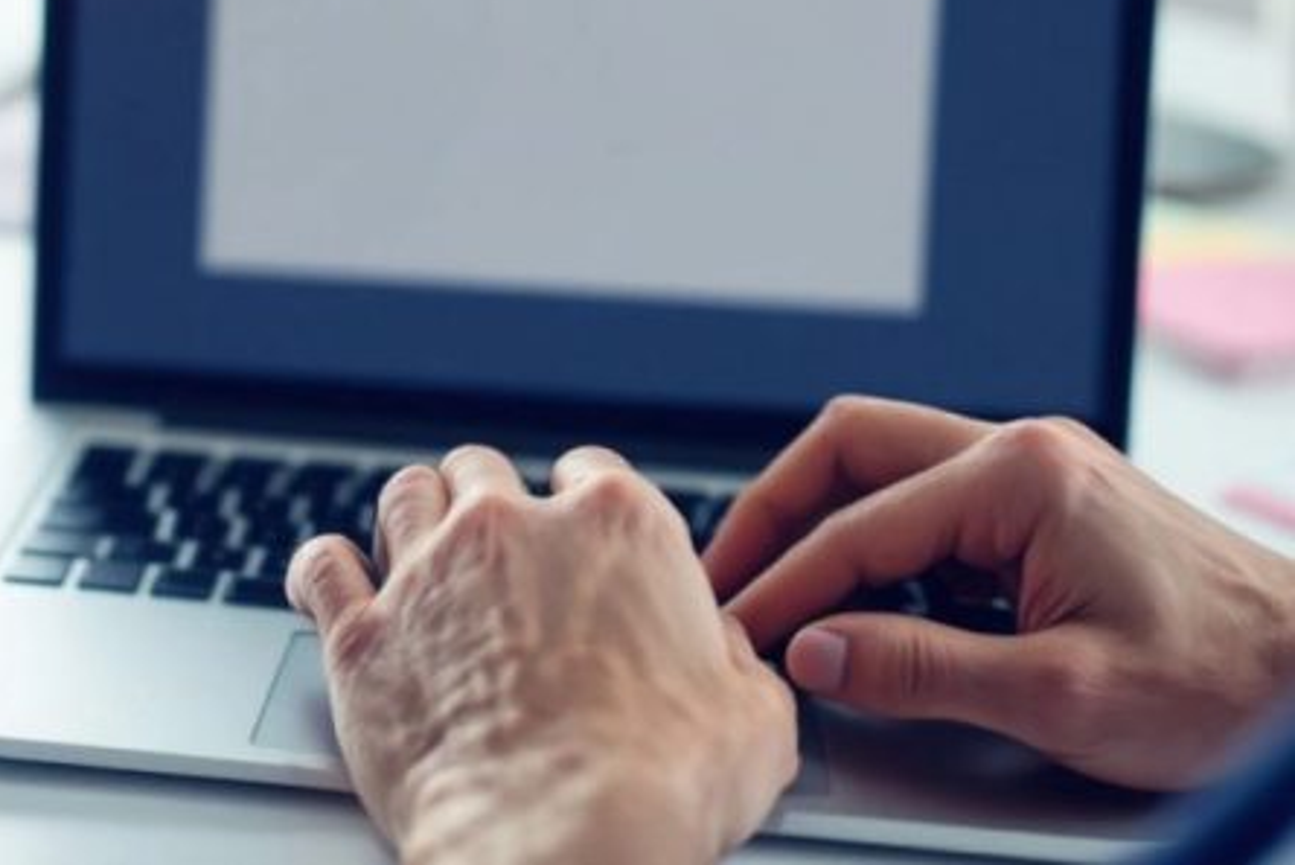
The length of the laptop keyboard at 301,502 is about eleven inches.
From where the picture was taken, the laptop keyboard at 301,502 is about forty-six inches away.
